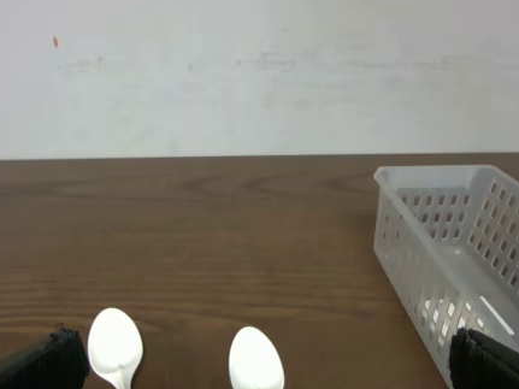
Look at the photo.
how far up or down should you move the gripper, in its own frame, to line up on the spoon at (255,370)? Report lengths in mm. The up/down move of the end effector in its own frame that lines it up with the spoon at (255,370) is 149 millimetres down.
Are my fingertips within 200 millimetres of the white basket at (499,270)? no
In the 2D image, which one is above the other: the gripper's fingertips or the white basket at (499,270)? In the 2D image, the white basket at (499,270) is above the gripper's fingertips.
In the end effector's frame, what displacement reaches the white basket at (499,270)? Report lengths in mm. Move the gripper 228 millimetres to the right, 143 millimetres down and 242 millimetres forward.
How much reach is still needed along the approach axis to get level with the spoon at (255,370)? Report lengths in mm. 128 millimetres or so.
